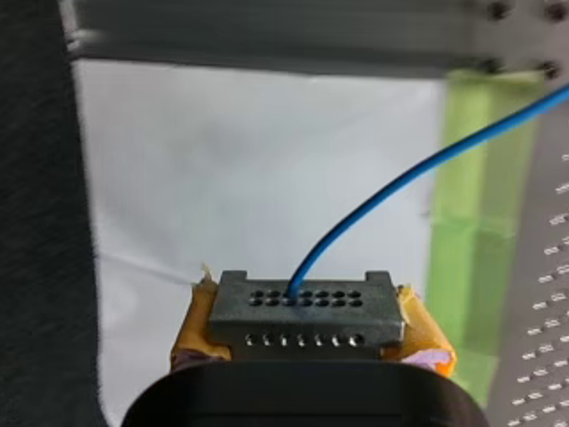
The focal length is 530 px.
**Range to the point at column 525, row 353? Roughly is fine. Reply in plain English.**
Seen from the camera, the point at column 525, row 353 lies at a depth of 36 cm.

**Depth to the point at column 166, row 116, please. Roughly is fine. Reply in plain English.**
The point at column 166, row 116 appears at a camera distance of 40 cm.

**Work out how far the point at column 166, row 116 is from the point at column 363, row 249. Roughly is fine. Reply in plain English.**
Going straight from the point at column 166, row 116 to the point at column 363, row 249 covers 18 cm.

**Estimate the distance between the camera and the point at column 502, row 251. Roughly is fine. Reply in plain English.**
The point at column 502, row 251 is at a depth of 34 cm.

